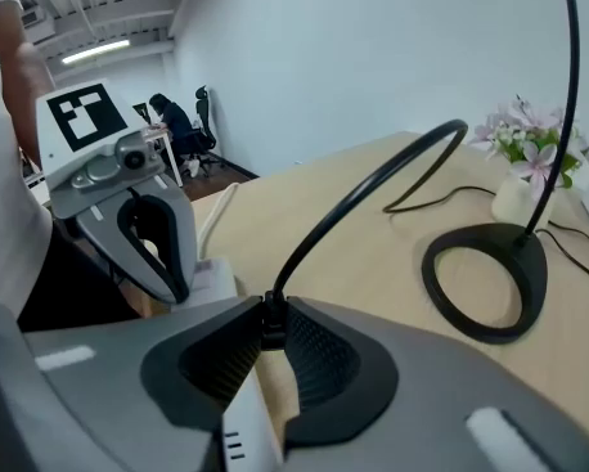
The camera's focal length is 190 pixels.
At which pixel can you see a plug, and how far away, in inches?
(271, 310), 4.4in

